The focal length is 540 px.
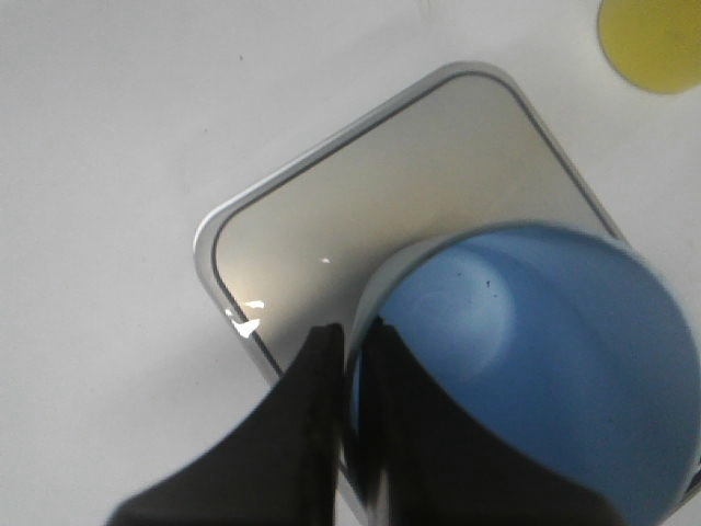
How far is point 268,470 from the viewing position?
0.214ft

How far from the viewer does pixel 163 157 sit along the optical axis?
0.230 meters

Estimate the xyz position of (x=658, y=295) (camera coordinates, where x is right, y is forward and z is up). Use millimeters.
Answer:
(96, 170, -18)

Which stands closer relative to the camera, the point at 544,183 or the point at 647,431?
the point at 647,431

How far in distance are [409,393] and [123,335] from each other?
170 millimetres

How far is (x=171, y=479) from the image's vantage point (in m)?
0.063

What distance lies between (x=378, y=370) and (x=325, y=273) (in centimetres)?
9.8

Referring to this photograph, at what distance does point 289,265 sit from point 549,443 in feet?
0.334

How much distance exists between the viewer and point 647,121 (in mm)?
250

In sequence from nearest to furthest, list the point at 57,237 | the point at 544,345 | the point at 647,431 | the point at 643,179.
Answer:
the point at 647,431
the point at 544,345
the point at 57,237
the point at 643,179

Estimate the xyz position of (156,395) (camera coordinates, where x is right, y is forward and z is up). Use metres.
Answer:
(-0.080, 0.222, -0.064)

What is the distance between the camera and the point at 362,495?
0.103 metres

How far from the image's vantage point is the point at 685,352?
0.498 ft

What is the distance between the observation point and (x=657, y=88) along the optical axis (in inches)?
9.69

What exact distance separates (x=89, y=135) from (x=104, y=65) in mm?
31

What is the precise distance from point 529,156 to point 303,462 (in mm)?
168

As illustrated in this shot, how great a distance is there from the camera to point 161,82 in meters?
0.234

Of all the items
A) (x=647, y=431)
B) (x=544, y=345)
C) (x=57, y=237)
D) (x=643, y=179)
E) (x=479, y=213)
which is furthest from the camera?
(x=643, y=179)

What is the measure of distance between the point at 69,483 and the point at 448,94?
0.214 meters

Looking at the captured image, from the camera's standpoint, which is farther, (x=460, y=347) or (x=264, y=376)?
(x=264, y=376)

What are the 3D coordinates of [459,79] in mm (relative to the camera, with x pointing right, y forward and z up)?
(41, 207, 61)

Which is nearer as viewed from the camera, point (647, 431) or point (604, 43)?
point (647, 431)

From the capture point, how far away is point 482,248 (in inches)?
7.81
